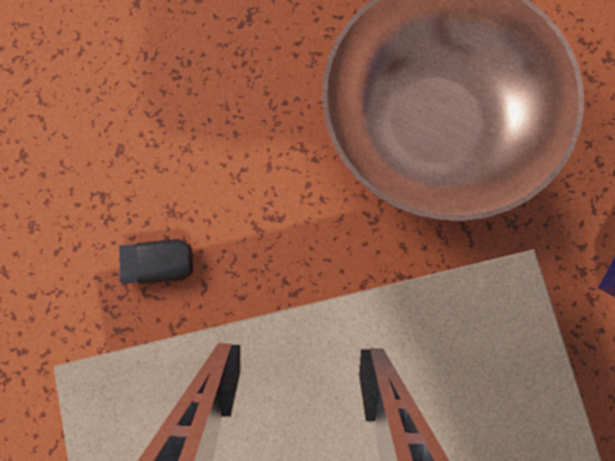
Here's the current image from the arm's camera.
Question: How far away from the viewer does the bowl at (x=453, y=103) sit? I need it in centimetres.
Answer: 33.3 centimetres.

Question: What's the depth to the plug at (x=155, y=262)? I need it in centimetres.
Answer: 31.2 centimetres.

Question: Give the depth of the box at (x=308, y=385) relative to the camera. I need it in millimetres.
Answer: 238 millimetres.

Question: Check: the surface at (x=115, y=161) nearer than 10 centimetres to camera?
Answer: No.

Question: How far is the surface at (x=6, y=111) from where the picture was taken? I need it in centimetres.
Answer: 34.8 centimetres.

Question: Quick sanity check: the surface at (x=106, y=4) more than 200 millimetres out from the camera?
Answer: Yes.

